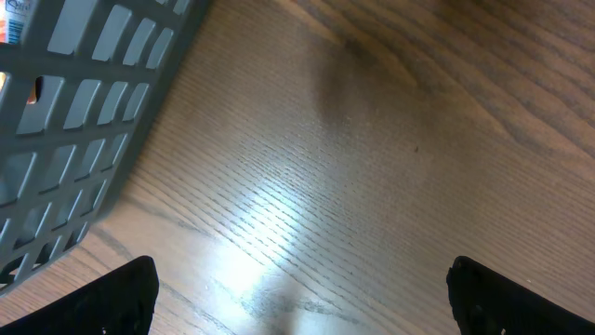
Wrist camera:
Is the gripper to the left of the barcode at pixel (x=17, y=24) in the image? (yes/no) No.
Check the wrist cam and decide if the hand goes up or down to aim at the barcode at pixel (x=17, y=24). Up.
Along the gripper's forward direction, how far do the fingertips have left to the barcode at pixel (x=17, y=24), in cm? 4 centimetres.
